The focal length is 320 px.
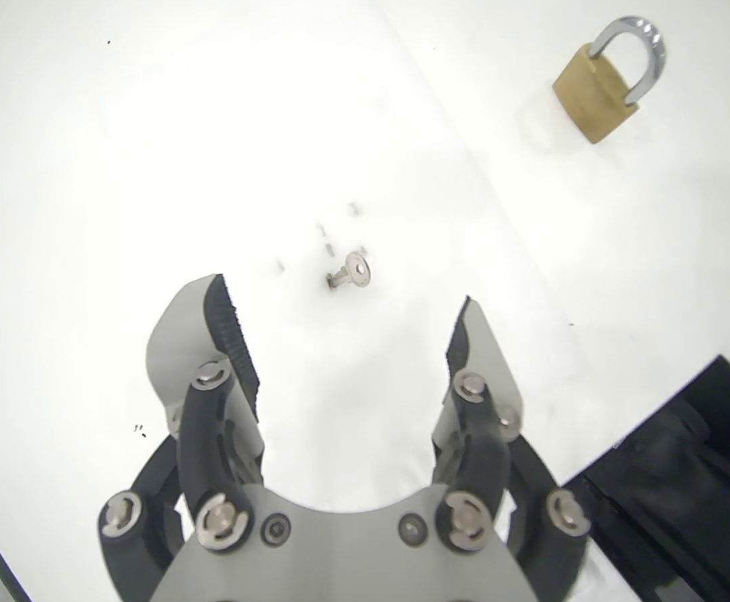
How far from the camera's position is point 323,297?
0.639 ft

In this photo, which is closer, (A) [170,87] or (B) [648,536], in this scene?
(A) [170,87]

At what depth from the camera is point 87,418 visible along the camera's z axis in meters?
0.20

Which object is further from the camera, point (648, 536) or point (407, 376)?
point (648, 536)

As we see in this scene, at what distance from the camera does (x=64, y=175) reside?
0.709ft

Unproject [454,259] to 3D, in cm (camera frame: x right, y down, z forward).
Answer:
(5.3, -2.4, 19.2)

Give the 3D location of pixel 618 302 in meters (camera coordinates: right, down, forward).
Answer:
(0.150, 0.001, 0.188)

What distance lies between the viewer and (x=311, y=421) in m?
0.19

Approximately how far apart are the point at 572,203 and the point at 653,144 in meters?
0.07

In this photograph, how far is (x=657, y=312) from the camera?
0.19 metres

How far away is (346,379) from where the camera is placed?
19.2 cm

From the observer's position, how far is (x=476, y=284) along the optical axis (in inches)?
7.49

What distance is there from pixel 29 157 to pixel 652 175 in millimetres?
436

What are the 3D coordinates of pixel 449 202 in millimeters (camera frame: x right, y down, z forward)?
(51, -60, 195)

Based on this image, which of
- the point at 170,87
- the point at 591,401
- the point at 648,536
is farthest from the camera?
the point at 648,536

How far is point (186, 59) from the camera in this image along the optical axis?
0.21 metres

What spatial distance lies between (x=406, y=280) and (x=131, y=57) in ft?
0.85

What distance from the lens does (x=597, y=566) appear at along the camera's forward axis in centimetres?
39.7

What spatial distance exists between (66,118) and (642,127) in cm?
39.9

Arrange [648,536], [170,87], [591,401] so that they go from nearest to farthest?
[591,401] < [170,87] < [648,536]

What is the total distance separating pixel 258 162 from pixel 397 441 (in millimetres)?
195

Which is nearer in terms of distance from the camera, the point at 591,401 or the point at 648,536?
the point at 591,401

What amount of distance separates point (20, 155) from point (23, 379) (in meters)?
0.17
